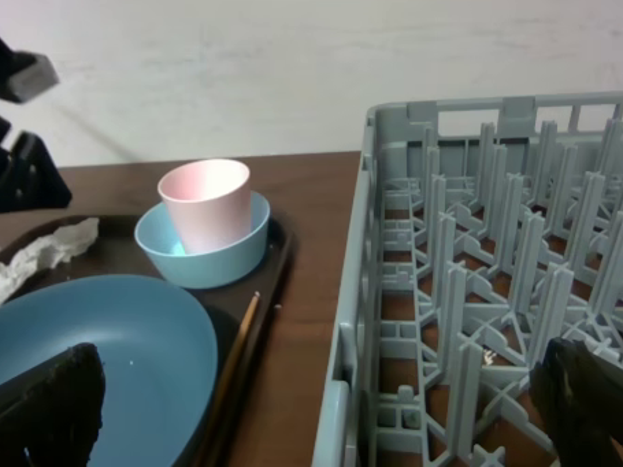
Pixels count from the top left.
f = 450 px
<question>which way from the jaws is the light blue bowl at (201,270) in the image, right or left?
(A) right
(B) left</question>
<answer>(B) left</answer>
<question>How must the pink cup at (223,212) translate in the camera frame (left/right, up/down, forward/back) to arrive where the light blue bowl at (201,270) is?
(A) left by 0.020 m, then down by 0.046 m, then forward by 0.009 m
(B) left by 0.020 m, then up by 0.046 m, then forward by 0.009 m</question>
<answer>(A) left by 0.020 m, then down by 0.046 m, then forward by 0.009 m</answer>
